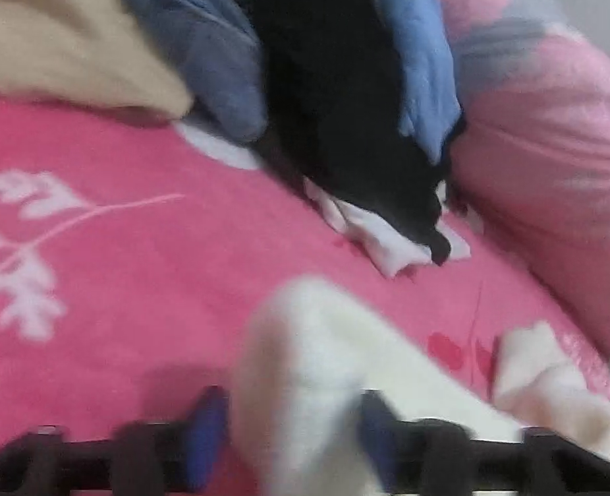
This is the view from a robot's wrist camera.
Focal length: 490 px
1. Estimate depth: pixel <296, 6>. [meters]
roughly 0.335 meters
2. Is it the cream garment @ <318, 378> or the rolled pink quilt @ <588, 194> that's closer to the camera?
the cream garment
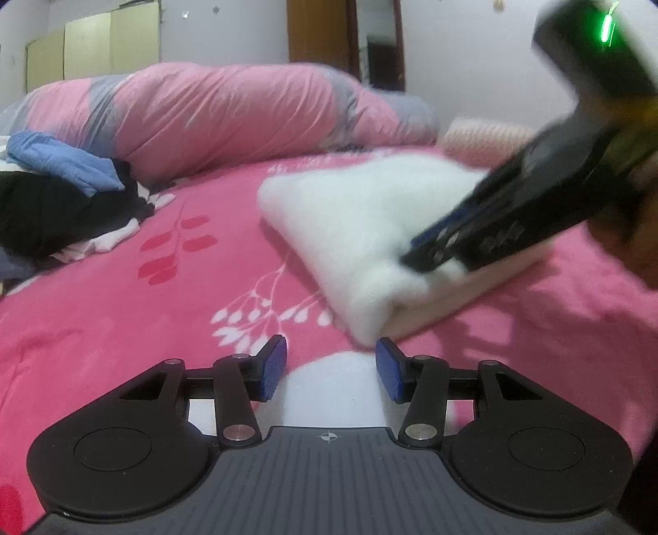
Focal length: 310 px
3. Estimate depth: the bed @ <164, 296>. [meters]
roughly 0.244 meters
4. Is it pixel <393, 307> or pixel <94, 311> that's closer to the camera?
pixel <393, 307>
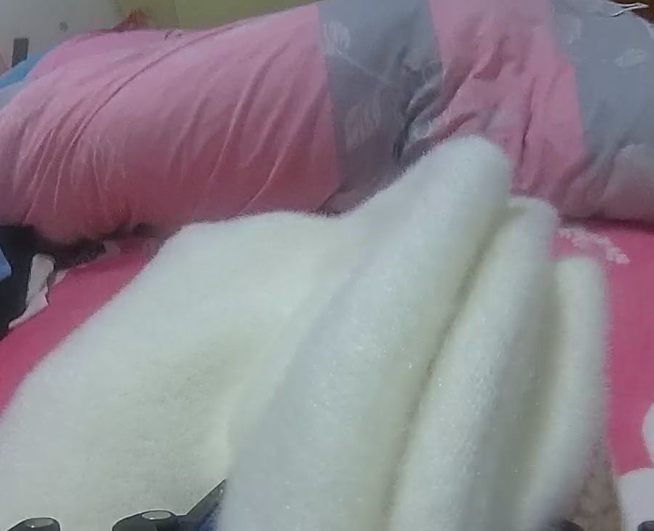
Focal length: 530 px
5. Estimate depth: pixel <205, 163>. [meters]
roughly 0.622 meters
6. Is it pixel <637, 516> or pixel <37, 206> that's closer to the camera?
pixel <637, 516>
